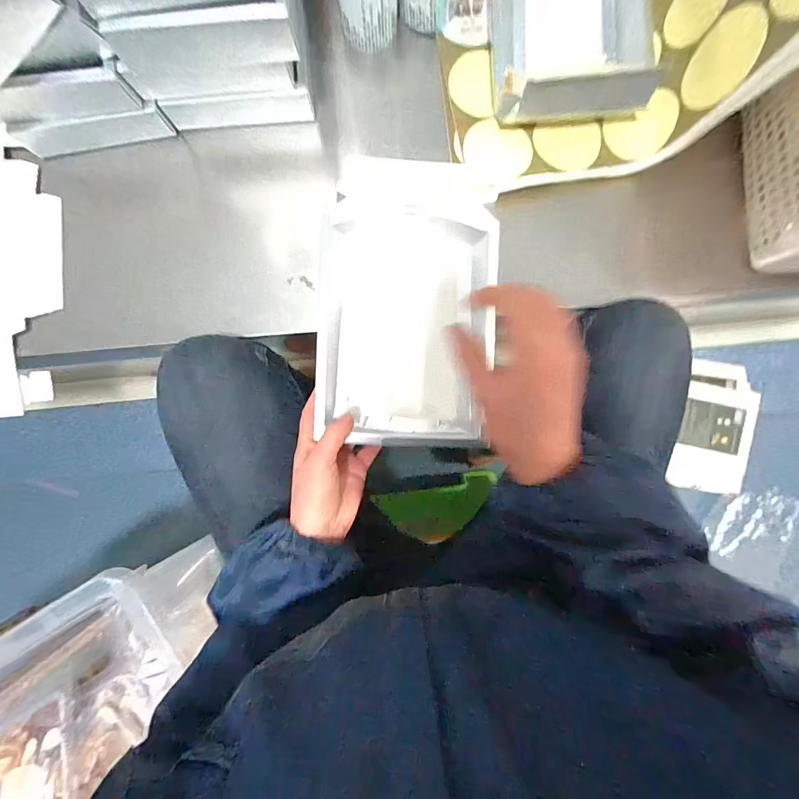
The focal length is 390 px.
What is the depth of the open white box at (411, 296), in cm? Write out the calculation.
Edge pixels: (413, 161), (400, 446)
Real size ~ 28.0 cm
Size in the image = sqrt((413 - 400)**2 + (446 - 161)**2) = 285 px
Distance from the camera = focal length * real size / size in the image = 390 * 28.0 / 285 = 38.3 cm
